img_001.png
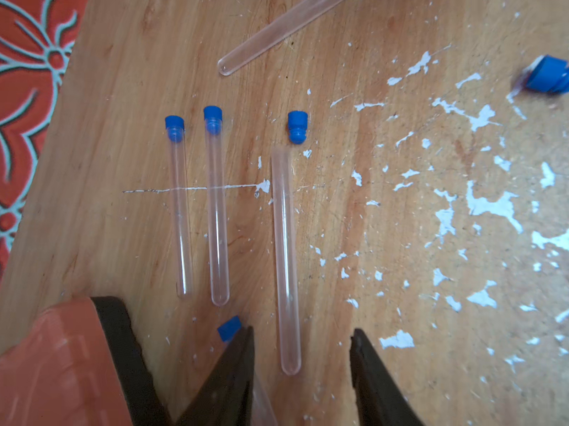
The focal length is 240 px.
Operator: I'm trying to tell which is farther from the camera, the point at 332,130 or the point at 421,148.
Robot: The point at 332,130.
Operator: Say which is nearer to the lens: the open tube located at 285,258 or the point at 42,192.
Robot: The open tube located at 285,258.
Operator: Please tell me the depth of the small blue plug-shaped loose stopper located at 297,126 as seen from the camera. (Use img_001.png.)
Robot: 18.2 cm.
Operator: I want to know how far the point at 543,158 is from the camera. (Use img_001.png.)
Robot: 12.3 cm.
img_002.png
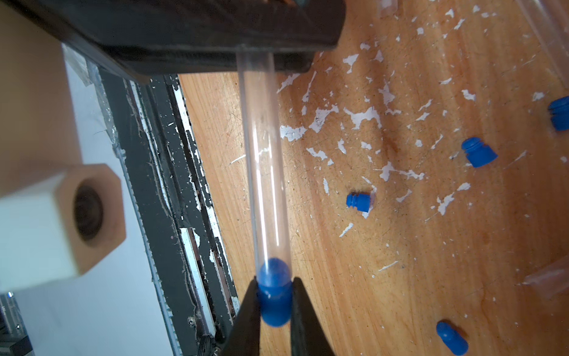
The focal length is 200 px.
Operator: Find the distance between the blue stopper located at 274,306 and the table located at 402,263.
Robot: 17.8 cm.
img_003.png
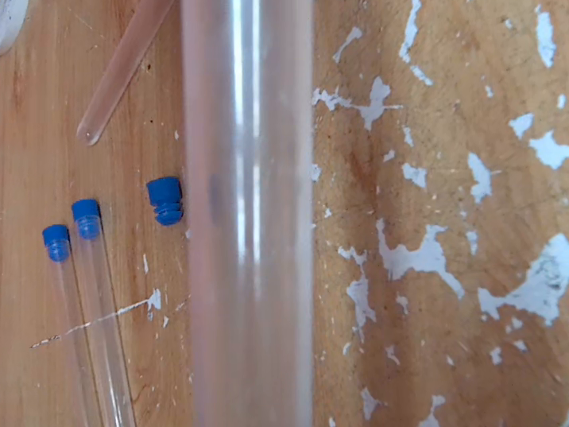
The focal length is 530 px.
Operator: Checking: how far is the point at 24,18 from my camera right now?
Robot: 44.9 cm.
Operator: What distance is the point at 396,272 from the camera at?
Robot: 18.0 cm.
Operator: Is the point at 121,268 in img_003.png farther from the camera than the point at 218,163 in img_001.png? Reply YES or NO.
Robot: YES.
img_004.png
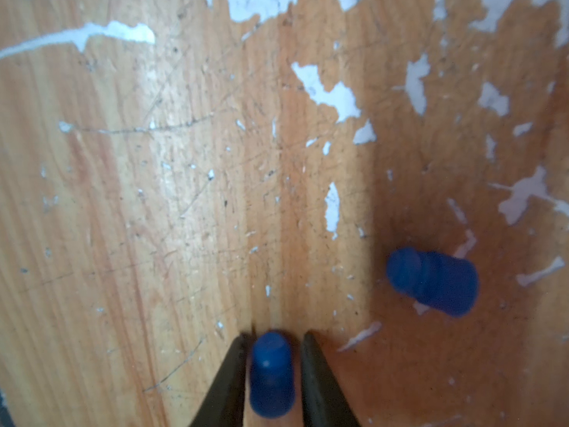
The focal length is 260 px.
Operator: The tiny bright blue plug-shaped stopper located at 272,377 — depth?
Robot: 8.7 cm.
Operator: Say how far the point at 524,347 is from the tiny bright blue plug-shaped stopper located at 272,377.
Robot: 9.2 cm.
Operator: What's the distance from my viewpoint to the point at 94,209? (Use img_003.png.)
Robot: 32.5 cm.
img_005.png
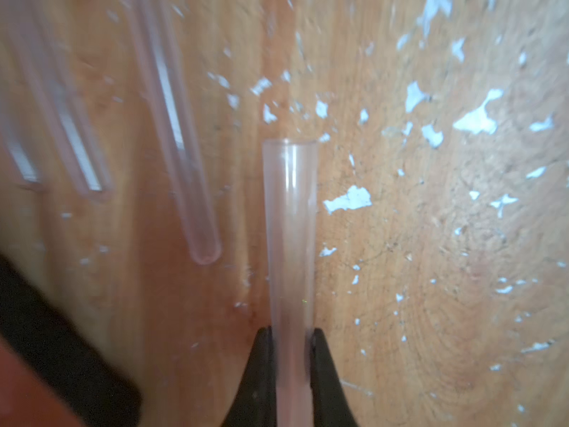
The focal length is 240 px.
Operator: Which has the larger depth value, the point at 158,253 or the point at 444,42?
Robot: The point at 158,253.
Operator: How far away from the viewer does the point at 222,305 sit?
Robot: 13.4 cm.
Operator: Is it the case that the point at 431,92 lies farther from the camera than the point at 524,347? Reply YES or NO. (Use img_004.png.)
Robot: NO.
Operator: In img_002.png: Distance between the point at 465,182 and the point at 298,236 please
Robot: 16.1 cm.
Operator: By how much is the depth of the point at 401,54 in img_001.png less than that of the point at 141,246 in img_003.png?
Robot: 13.0 cm.
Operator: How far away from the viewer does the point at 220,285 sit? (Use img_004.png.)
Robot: 9.2 cm.
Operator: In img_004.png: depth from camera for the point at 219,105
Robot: 7.4 cm.
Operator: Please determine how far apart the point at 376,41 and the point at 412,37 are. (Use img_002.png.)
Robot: 2.9 cm.
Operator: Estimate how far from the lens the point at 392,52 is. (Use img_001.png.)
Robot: 16.9 cm.
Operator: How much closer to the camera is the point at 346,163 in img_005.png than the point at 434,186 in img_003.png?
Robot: 7.3 cm.
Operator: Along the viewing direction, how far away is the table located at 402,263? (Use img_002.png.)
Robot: 20.9 cm.
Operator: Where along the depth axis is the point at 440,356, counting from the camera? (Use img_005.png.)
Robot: 10.9 cm.
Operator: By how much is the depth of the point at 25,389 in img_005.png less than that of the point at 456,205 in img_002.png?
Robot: 6.0 cm.
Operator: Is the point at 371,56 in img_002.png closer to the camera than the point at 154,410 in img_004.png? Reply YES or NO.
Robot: NO.
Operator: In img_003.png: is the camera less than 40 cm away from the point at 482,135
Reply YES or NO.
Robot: YES.
